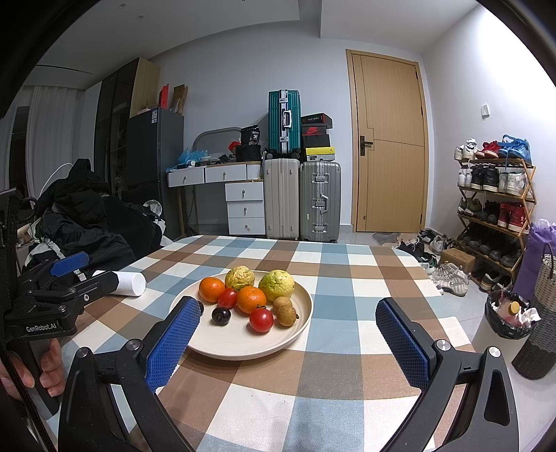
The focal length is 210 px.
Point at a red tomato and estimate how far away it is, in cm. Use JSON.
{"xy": [261, 319], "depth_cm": 24.3}
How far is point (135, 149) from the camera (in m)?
1.705
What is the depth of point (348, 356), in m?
0.210
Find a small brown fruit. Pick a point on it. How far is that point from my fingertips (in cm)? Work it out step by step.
Where the fingertips would meet: pixel (289, 300), depth ≈ 12.9 cm
Small brown fruit: pixel (286, 316), depth ≈ 25.4 cm
Forward = object depth − fingertip depth = 25.4 − 12.9 = 12.5 cm
Right of the fingertips ≈ -0.3 cm
Down from the fingertips ≈ 5.6 cm
Straight-line distance = √(forward² + right² + down²) = √(12.5² + (-0.3)² + 5.6²) = 13.7 cm
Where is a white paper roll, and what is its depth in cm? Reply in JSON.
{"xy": [132, 284], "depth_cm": 29.3}
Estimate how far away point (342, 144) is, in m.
2.024
